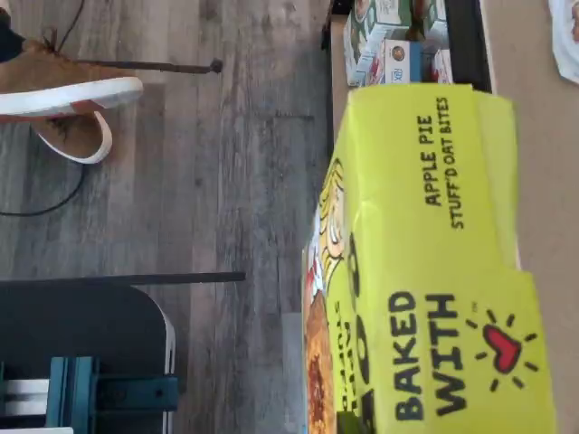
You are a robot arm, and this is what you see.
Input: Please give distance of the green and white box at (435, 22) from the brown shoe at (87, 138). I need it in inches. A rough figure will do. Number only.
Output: 27
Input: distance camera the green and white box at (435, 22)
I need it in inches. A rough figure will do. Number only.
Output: 37
